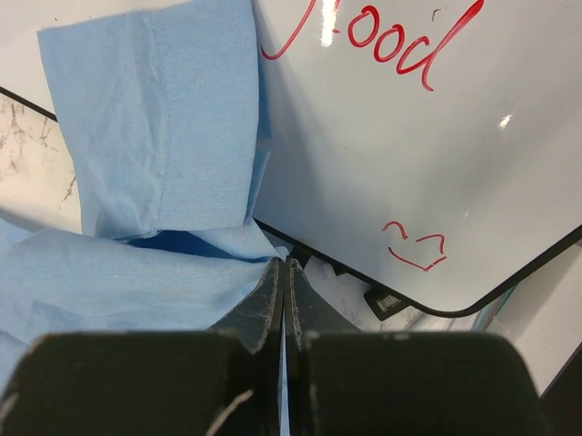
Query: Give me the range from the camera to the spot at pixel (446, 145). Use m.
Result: It's roughly 0.166 metres from the lens.
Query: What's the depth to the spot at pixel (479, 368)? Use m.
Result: I'd estimate 0.032 metres.
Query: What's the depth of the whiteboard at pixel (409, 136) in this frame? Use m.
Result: Estimated at 0.170 metres.
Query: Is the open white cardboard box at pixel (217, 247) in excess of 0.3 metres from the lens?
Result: I can't find the open white cardboard box in this picture.
